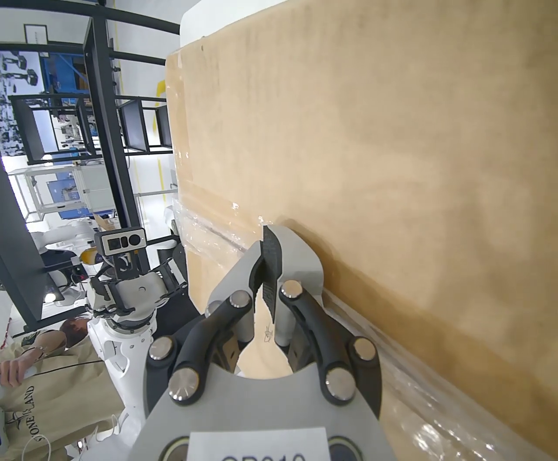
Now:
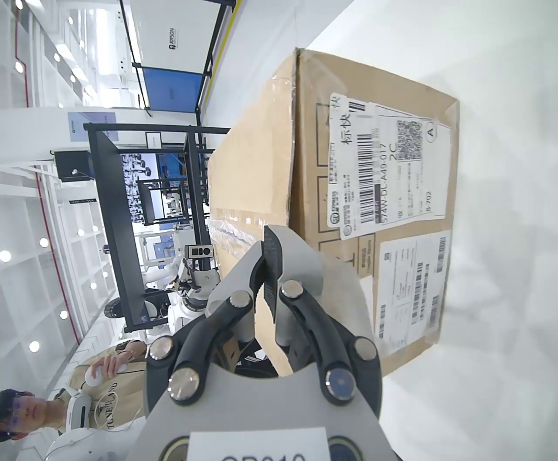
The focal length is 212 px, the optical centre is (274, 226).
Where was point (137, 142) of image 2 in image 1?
[12, 38]
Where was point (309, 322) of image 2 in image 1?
on the gripper
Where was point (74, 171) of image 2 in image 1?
out of view
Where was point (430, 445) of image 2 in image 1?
out of view
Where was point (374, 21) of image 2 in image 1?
out of view
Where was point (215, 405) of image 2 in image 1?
on the gripper
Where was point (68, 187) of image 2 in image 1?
out of view
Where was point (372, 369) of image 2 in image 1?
on the gripper
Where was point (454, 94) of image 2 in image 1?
out of view
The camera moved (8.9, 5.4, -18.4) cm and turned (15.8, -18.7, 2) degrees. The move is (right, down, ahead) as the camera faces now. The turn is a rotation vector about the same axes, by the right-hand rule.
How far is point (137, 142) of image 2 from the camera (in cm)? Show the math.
Same point in image 1: (12, 38)
Lens distortion: too large to triangulate
Estimated depth ≈ 302.0 cm
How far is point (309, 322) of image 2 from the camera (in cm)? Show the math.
Same point in image 1: it moves with the camera, so can't triangulate
Estimated depth ≈ 7.1 cm
